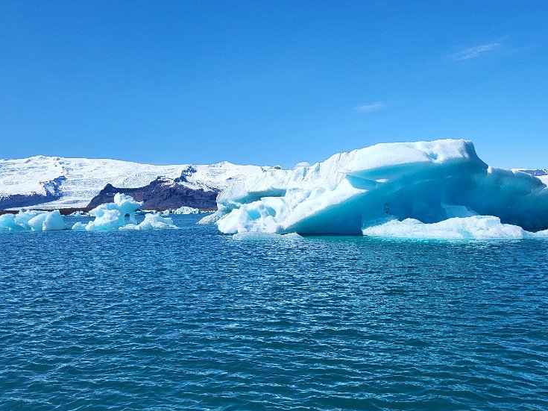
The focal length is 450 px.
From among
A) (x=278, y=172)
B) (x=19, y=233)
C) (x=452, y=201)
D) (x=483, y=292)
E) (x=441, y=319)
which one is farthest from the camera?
(x=19, y=233)

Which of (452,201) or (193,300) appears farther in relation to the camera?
(452,201)

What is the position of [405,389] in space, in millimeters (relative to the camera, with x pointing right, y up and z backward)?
(2410, -3352, -8211)

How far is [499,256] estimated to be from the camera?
2384cm

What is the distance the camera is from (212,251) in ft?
108

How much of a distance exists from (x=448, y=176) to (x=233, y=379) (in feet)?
93.2

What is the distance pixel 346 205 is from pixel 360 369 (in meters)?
24.7

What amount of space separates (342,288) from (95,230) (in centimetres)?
5164

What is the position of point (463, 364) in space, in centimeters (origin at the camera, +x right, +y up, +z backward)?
(391, -328, -922)

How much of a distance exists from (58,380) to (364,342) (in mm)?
6701

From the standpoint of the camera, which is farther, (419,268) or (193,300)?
(419,268)

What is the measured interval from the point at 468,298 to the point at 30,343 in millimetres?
12947

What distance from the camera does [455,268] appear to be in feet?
67.0

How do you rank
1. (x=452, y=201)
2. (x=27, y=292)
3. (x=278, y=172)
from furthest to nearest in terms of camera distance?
(x=278, y=172)
(x=452, y=201)
(x=27, y=292)

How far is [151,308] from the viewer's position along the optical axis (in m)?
15.7

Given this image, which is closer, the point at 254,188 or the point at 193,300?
the point at 193,300

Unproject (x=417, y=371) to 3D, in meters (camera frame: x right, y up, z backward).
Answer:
(2.86, -3.32, -8.97)

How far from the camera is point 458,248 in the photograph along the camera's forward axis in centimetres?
2820

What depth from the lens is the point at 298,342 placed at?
1121cm

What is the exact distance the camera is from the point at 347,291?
55.2 feet

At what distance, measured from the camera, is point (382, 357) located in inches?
388

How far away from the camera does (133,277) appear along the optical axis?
74.1ft

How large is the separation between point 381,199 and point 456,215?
6243mm
